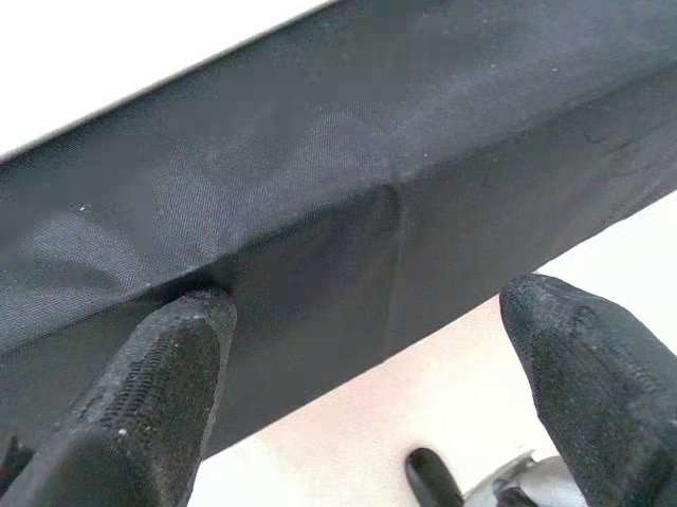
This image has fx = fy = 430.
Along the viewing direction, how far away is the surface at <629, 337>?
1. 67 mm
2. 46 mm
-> 1.
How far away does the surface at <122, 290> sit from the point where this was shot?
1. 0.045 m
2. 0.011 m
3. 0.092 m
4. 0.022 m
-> 3.
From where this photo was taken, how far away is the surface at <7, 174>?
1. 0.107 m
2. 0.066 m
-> 1.
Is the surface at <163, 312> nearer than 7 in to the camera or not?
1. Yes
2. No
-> 1.
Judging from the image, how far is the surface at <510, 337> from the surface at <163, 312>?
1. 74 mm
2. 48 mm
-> 1.
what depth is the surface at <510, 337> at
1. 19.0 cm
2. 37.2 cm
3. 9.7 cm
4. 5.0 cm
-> 3.
